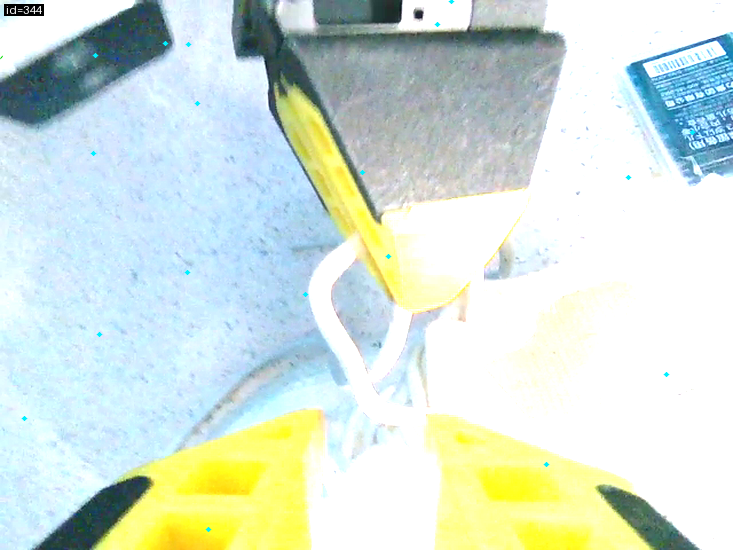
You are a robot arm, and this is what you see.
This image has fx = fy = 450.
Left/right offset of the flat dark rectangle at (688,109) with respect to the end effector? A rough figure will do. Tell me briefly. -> Looks like 151 millimeters right.
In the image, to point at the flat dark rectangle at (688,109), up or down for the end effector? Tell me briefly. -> Up, toward the flat dark rectangle at (688,109).
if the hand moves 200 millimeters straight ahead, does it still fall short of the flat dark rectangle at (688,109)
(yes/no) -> no
